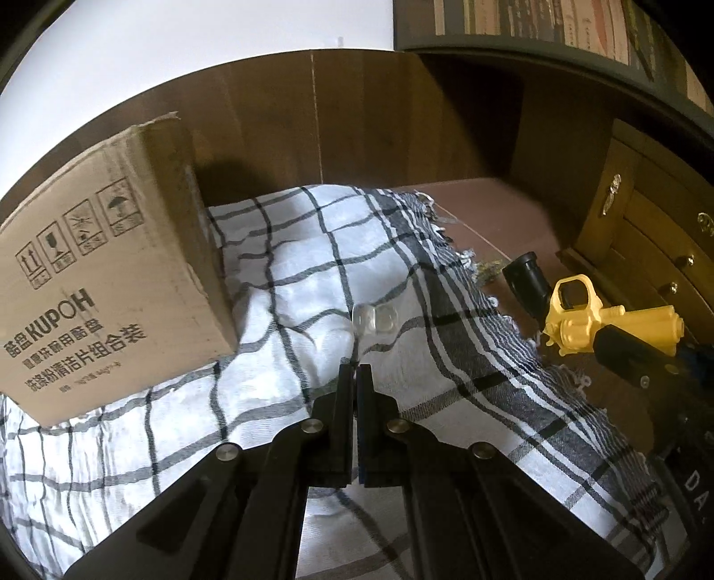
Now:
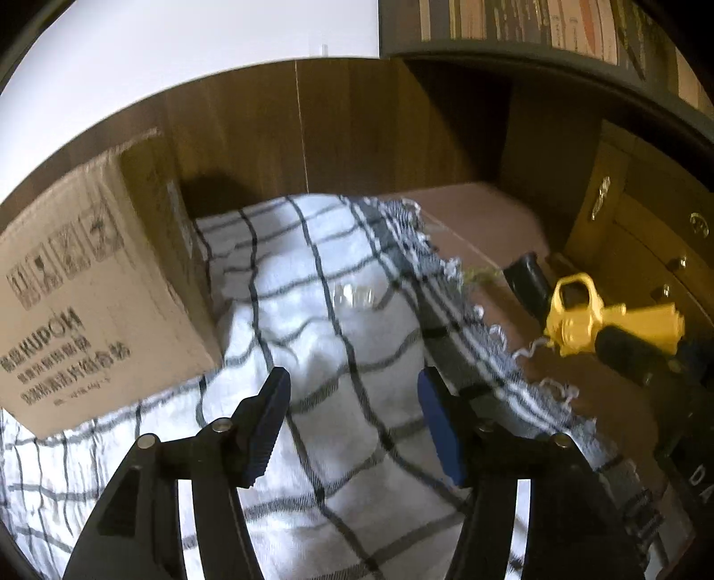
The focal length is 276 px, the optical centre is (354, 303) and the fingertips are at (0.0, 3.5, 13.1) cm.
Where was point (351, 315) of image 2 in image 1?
[367, 301]
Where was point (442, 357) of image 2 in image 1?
[453, 345]
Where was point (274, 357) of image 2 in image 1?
[293, 342]
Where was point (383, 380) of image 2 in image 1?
[400, 365]
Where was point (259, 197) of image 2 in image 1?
[273, 186]
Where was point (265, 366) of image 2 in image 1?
[284, 352]
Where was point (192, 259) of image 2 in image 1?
[208, 243]
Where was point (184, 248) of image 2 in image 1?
[202, 231]
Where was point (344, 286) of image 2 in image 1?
[361, 273]
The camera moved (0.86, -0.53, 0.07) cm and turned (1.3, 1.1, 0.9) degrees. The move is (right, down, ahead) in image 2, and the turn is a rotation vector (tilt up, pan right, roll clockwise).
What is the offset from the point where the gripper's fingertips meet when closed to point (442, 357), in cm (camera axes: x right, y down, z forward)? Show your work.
Same point in image 1: (453, 345)
Lens distortion: too large to triangulate
Depth ≈ 17.0 cm
Right of the camera ≈ 5.7 cm
Down from the camera ≈ 3.5 cm
Offset = (right, down, depth) − fingertips = (5.7, 3.5, 17.0) − (0.0, 3.5, 13.1) = (5.7, 0.0, 3.9) cm
Between the fingers? no
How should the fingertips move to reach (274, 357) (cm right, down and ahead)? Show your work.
Same point in image 1: (293, 342)
Lens distortion: too large to triangulate
Depth ≈ 16.4 cm
Right of the camera ≈ -4.9 cm
Down from the camera ≈ 3.4 cm
Offset = (right, down, depth) − fingertips = (-4.9, 3.4, 16.4) − (0.0, 3.5, 13.1) = (-4.9, -0.1, 3.3) cm
Between the fingers? no
